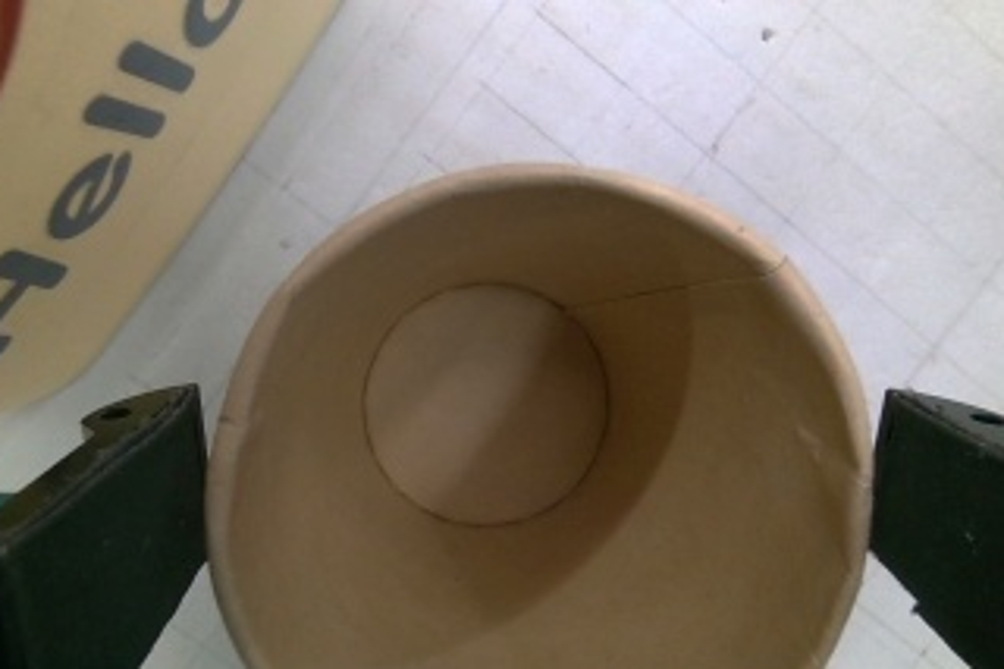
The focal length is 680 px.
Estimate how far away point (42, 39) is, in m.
0.068
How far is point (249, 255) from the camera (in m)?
0.147
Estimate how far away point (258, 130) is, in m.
0.143
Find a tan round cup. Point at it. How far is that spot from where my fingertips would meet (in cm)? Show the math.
Where the fingertips would meet: pixel (525, 422), depth ≈ 11.4 cm
Tan round cup: pixel (538, 469), depth ≈ 15.4 cm
Ahead = object depth - fingertip depth = 15.4 - 11.4 = 4.0 cm
Right of the fingertips ≈ 0.6 cm
Down from the fingertips ≈ 1.3 cm
Distance = √(ahead² + right² + down²) = √(4.0² + 0.6² + 1.3²) = 4.2 cm
